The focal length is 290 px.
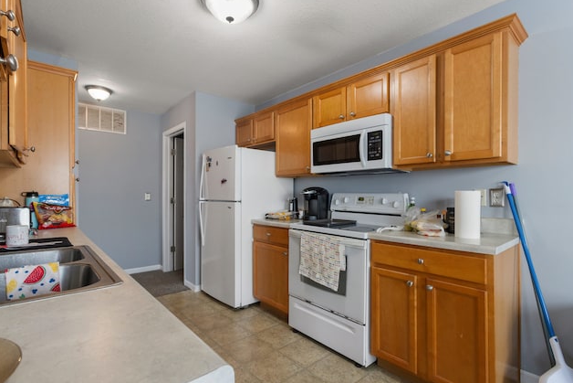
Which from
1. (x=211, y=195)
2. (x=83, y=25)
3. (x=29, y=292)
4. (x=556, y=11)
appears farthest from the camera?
(x=211, y=195)

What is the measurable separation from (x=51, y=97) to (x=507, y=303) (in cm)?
344

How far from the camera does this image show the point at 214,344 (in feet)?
7.73

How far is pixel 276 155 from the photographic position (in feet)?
10.6

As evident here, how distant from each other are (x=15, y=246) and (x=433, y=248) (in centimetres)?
219

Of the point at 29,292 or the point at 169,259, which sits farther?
the point at 169,259

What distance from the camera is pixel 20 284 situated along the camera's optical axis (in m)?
1.07

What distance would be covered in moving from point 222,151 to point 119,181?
2.05 m

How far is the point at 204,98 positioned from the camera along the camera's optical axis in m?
3.62

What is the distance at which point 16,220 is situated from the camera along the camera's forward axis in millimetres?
1948

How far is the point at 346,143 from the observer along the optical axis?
2.46 meters

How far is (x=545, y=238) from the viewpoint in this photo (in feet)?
5.93

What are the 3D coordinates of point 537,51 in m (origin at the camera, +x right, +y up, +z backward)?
(1.57, 0.87, -1.84)

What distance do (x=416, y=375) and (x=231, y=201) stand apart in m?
2.08

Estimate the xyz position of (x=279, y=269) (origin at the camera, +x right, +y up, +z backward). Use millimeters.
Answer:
(-65, -724, -2750)

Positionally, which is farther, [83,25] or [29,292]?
[83,25]

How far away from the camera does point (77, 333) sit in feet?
2.00

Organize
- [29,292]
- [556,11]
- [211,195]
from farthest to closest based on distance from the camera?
[211,195] > [556,11] > [29,292]

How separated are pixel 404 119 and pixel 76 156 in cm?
285

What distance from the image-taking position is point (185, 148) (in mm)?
3830

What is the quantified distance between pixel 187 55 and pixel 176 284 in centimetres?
279

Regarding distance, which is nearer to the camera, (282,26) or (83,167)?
(282,26)

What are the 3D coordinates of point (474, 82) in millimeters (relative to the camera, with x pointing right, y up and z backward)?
(1161, 673, -1819)
